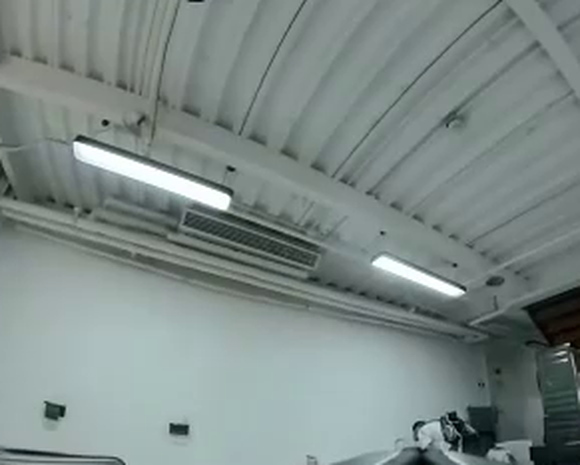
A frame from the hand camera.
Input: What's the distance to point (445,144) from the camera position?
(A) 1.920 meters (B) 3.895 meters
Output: A
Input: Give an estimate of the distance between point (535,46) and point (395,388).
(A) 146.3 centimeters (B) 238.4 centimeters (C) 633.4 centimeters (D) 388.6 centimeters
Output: D
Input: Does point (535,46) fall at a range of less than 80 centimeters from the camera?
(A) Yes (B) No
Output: B
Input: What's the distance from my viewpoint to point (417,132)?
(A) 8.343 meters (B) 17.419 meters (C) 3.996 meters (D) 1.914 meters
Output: D
